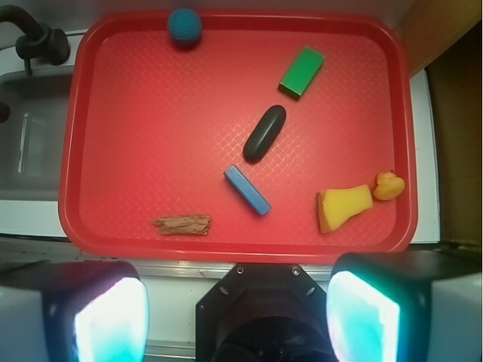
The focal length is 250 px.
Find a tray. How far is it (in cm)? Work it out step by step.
Location: (152, 113)
Endpoints: (65, 132), (412, 140)
Span in the image = sqrt((412 - 65)**2 + (140 - 132)**2) = 347 px
Real span ~ 42.2 cm
Distance from the camera = focal length * real span / span in the image = 250 * 42.2 / 347 = 30.4 cm
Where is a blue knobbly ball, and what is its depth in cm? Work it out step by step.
Location: (185, 28)
Endpoints: (168, 28), (201, 28)
Span in the image = 201 - 168 = 33 px
Real span ~ 4.1 cm
Distance from the camera = focal length * real span / span in the image = 250 * 4.1 / 33 = 31.1 cm
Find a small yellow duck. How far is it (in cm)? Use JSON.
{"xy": [389, 187], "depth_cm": 27.6}
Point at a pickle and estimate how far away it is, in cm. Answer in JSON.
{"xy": [264, 133], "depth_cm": 28.2}
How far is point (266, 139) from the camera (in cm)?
28.4
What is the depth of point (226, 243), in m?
0.290
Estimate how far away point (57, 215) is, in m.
0.314
